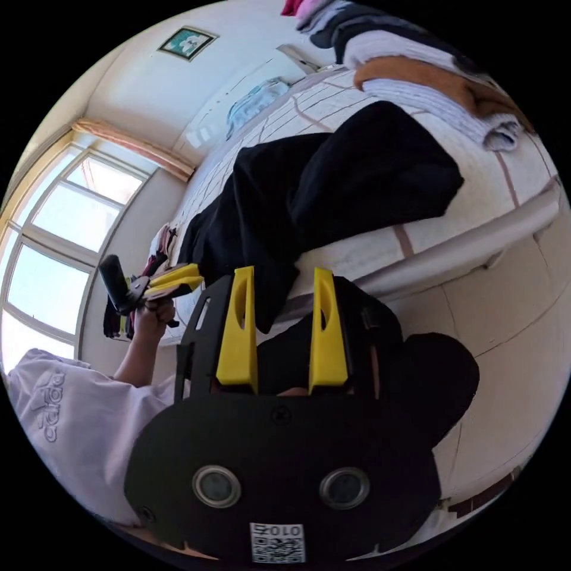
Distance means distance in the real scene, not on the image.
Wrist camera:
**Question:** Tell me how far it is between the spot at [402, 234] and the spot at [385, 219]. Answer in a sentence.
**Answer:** The spot at [402, 234] and the spot at [385, 219] are 27 mm apart.

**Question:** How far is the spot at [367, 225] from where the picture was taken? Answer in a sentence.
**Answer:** The estimated depth of the spot at [367, 225] from the camera is 175 mm.

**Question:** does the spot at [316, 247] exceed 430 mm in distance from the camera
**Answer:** Nope.

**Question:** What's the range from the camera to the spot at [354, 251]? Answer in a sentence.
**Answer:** Relative to the camera, the spot at [354, 251] sits at a depth of 196 mm.

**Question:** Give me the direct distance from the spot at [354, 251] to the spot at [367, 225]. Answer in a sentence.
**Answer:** The distance from the spot at [354, 251] to the spot at [367, 225] is 36 mm.

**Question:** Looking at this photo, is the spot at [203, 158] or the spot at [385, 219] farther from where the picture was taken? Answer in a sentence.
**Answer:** Comparing the spot at [203, 158] with the spot at [385, 219], the object at greater depth is the spot at [203, 158].

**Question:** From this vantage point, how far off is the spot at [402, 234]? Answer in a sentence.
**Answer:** The image puts the spot at [402, 234] at a depth of 160 mm.

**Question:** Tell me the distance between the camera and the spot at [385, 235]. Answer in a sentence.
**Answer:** The spot at [385, 235] lies at roughly 170 mm from the camera.

